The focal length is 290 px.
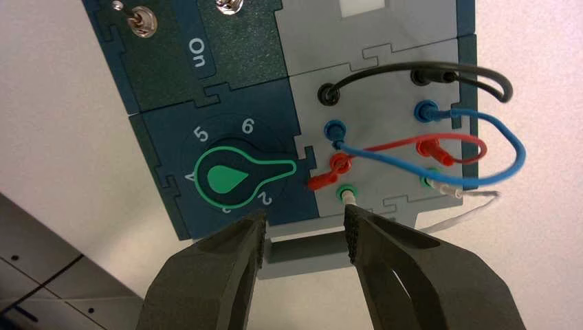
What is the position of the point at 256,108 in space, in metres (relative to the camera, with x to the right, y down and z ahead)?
(-0.020, -0.037, 0.186)

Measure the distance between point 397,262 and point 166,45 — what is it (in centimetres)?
17.2

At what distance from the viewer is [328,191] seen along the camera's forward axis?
20.3cm

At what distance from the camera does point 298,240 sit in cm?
24.0

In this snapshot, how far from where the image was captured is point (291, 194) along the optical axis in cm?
20.5

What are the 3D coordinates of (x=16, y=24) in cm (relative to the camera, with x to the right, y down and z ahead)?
(-24.0, -12.6, 25.8)

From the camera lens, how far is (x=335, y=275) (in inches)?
13.08

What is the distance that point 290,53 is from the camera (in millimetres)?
173

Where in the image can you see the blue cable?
(399, 163)

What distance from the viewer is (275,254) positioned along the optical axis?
0.765ft

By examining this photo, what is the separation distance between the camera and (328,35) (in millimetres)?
169

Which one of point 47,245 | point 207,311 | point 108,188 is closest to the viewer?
point 207,311

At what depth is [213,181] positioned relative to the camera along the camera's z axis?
0.18 m

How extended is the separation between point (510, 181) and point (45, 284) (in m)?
0.66

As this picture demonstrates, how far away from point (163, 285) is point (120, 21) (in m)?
0.17

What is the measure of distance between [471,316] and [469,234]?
0.28m

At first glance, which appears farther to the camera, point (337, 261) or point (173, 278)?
point (337, 261)

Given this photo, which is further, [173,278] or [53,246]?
[53,246]
